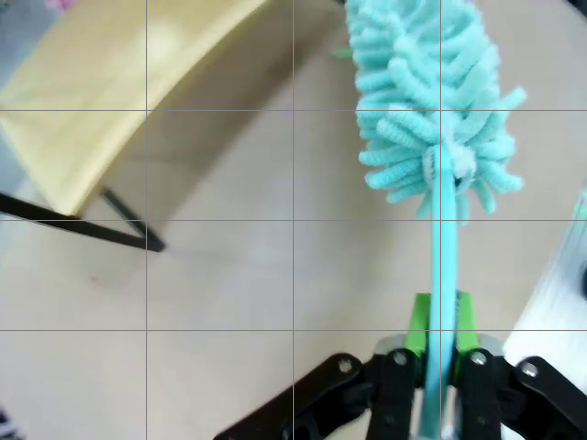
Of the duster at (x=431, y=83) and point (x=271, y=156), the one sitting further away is point (x=271, y=156).
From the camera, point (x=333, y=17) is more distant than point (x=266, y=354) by 12.8 centimetres.
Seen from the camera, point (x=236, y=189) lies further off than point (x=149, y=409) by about 7.1 centimetres.
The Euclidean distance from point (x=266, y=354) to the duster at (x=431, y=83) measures 26.7 centimetres.
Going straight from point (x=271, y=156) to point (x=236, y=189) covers 5.5 centimetres.
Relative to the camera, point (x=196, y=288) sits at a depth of 30.2 centimetres.
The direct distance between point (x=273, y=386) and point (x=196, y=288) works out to 12.0 centimetres.
